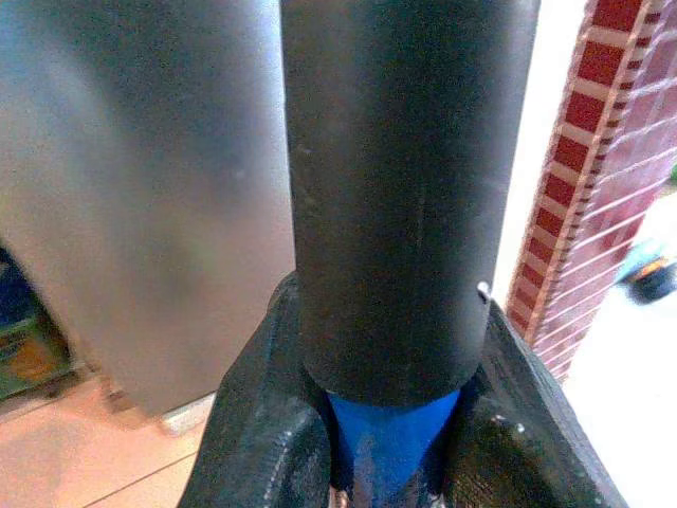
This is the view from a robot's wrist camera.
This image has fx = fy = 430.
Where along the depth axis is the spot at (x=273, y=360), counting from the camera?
2.5 in
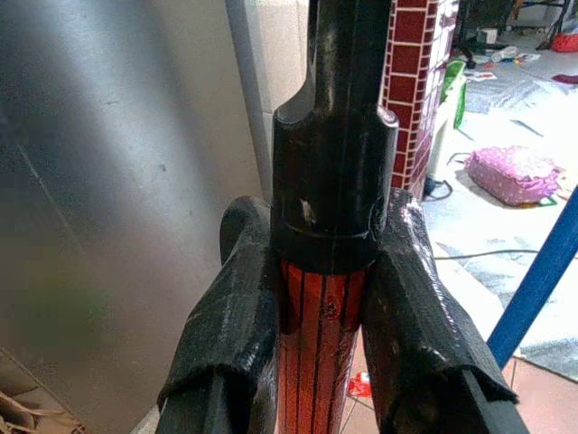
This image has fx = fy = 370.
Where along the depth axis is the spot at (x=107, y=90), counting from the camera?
19.9 in
